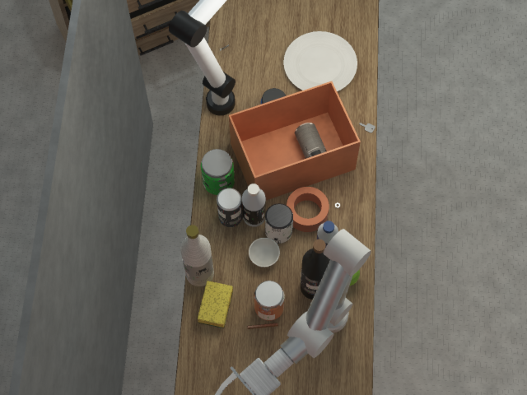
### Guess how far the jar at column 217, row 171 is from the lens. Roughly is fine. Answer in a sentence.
The jar at column 217, row 171 has a depth from the camera of 9ft.

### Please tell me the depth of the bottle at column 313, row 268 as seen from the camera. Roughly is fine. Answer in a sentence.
Relative to the camera, the bottle at column 313, row 268 sits at a depth of 8ft.

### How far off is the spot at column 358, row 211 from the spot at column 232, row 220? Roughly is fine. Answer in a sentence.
Going straight from the spot at column 232, row 220 to the spot at column 358, row 211 covers 1ft.

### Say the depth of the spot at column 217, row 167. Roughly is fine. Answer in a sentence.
The distance between the lens and the spot at column 217, row 167 is 9ft.

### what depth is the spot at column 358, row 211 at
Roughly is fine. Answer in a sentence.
The spot at column 358, row 211 appears at a camera distance of 9ft.

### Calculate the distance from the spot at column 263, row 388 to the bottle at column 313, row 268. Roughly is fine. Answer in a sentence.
In the real scene, the spot at column 263, row 388 and the bottle at column 313, row 268 are separated by 1ft, point to point.

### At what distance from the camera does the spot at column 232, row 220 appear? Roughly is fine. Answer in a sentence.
The camera sees the spot at column 232, row 220 at a depth of 9ft.

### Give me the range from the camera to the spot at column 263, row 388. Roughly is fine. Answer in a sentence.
Measured from the camera, the spot at column 263, row 388 is 8ft away.

